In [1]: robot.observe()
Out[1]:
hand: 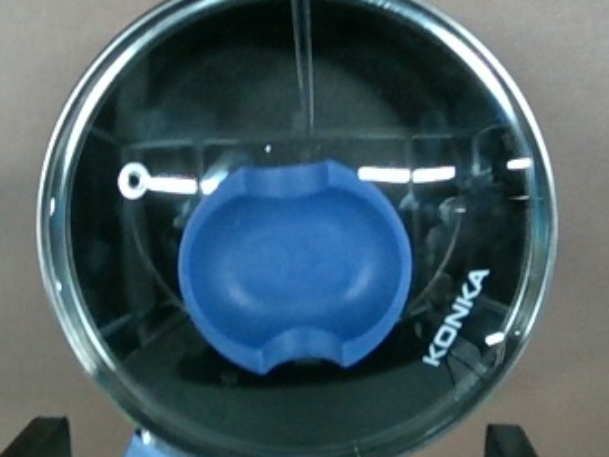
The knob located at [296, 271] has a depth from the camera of 19.3 centimetres.
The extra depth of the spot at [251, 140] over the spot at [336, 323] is 11.3 centimetres.
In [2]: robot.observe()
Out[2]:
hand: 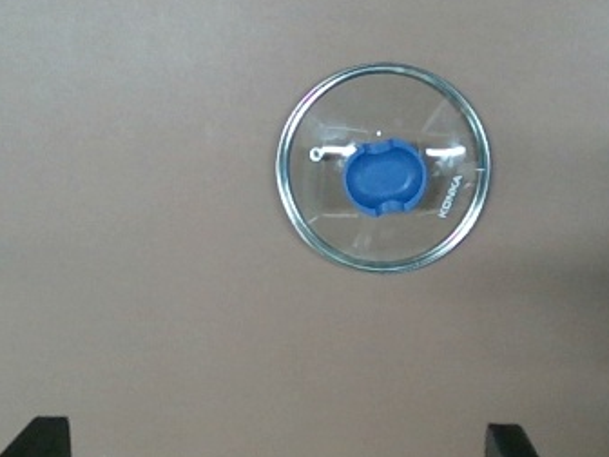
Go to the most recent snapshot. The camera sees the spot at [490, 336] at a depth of 59.6 centimetres.
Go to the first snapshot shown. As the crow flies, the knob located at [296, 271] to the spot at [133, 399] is 9.0 centimetres.
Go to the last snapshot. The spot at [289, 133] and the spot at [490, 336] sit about 24.1 centimetres from each other.
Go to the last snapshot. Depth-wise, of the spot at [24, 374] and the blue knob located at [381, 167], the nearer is the blue knob located at [381, 167].
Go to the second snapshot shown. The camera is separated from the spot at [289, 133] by 57.7 centimetres.
